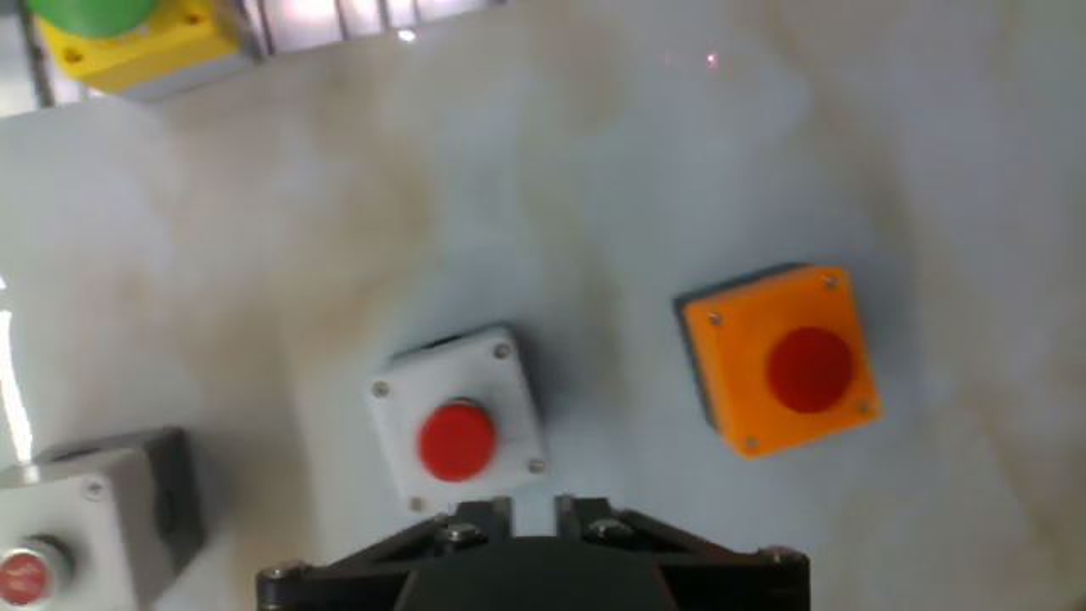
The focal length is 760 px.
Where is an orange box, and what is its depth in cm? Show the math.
Location: (781, 360)
Edges: (697, 382), (860, 335)
Apparent size = sqrt((860 - 697)**2 + (382 - 335)**2) = 170 px
Physical size ~ 8.4 cm
Distance from the camera = focal length * physical size / apparent size = 760 * 8.4 / 170 = 37.6 cm
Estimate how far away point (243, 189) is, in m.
0.408
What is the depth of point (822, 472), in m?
0.445
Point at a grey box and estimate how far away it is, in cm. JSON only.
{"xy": [459, 426], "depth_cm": 33.0}
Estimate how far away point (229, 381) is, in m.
0.416
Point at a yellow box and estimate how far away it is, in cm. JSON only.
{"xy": [150, 55], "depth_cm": 34.1}
